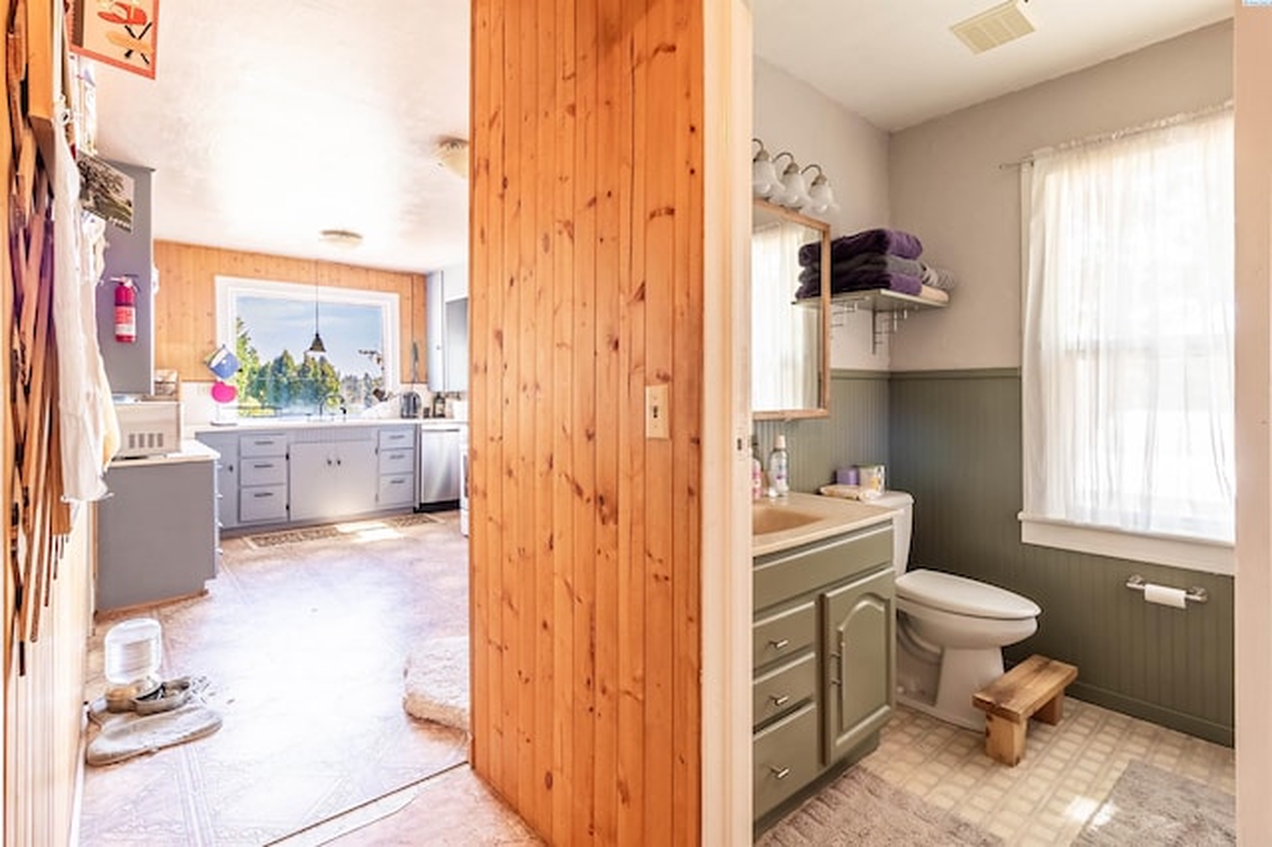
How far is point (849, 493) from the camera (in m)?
2.635
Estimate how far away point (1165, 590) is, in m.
2.257
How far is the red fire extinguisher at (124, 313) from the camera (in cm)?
330.7
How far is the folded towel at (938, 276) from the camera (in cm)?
284.2
